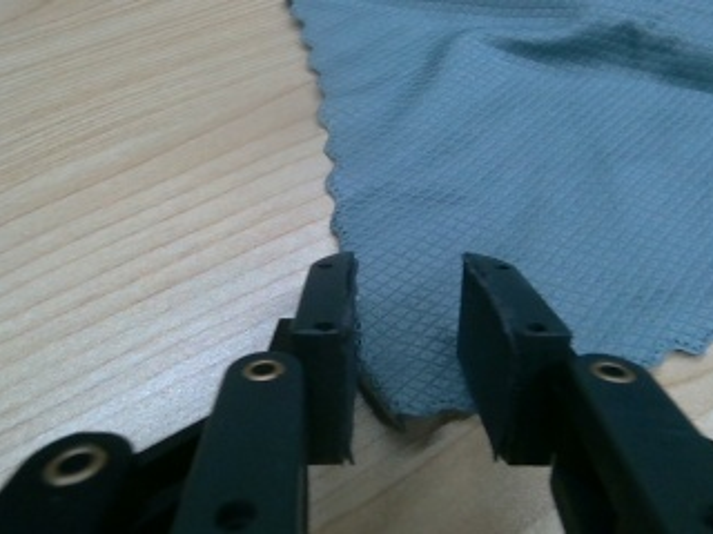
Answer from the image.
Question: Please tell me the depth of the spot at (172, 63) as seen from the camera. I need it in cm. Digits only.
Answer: 16.6

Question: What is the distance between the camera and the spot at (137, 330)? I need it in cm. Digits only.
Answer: 11.3

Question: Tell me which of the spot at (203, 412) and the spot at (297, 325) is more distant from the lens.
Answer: spot at (203, 412)

